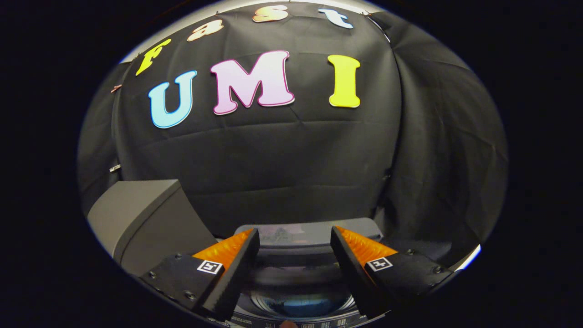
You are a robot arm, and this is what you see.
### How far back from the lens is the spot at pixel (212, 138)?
23.3 inches, roughly.

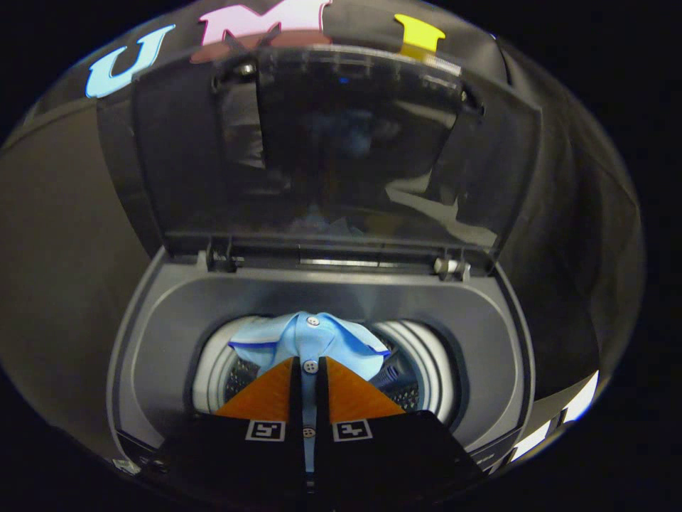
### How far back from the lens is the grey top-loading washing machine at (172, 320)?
5.9 inches, roughly.

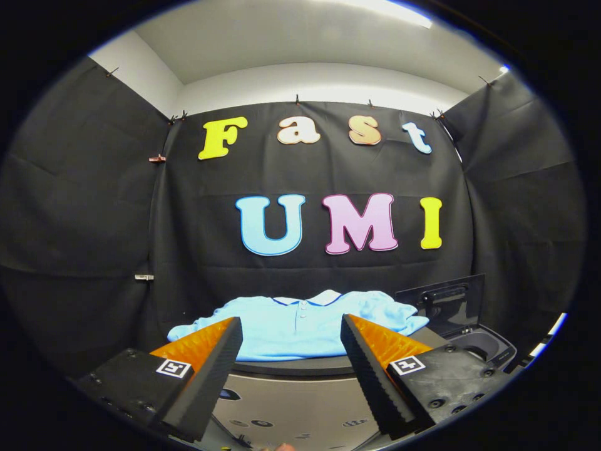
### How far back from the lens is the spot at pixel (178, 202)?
36.7 inches, roughly.

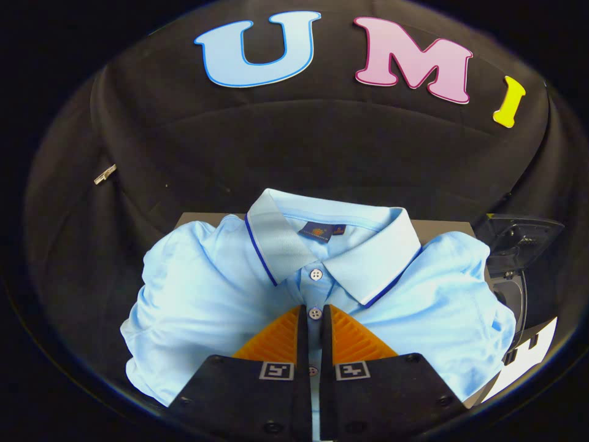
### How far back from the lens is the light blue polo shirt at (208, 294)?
6.8 inches, roughly.

